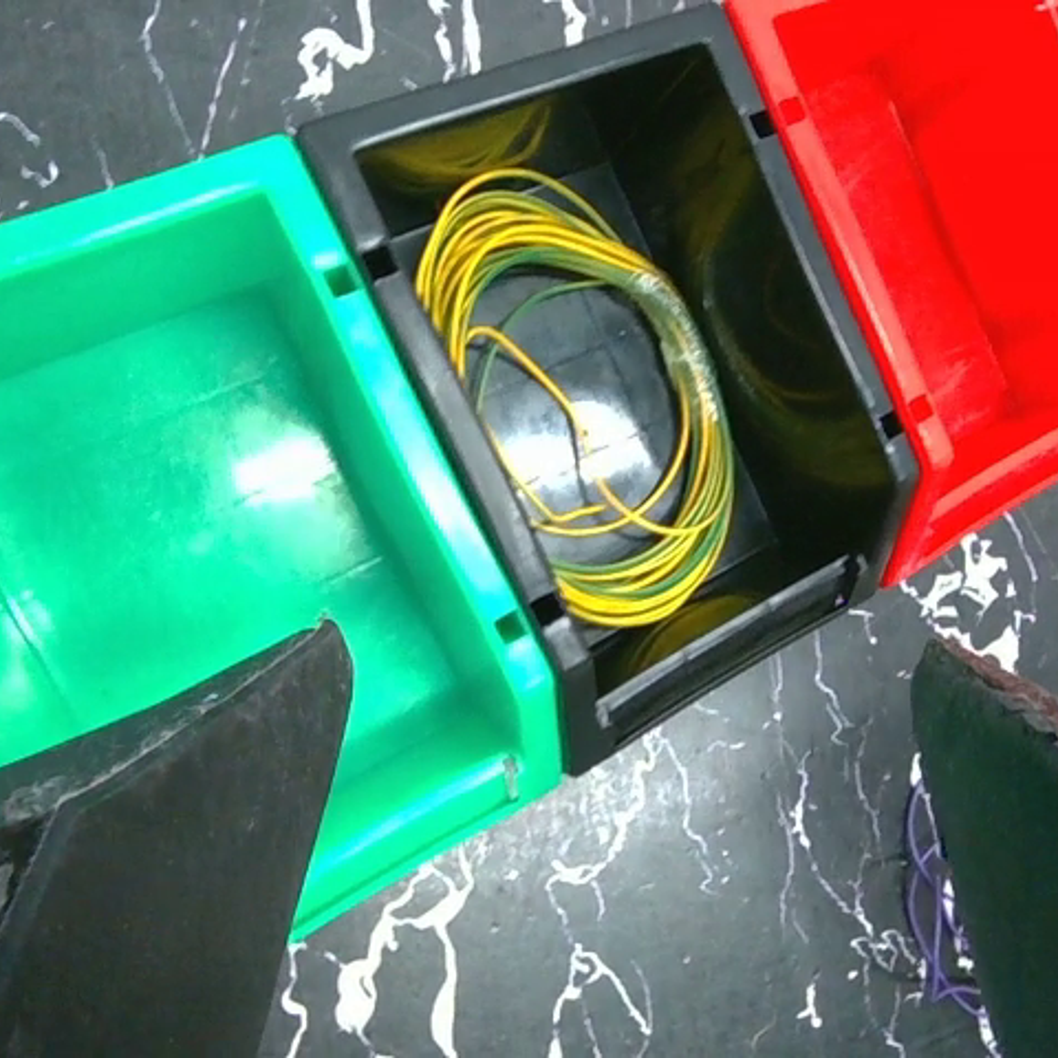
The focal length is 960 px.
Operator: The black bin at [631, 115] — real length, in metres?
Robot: 0.180 metres.
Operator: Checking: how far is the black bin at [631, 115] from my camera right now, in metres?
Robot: 0.281 metres.
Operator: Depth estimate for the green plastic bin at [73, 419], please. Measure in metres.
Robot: 0.262 metres.
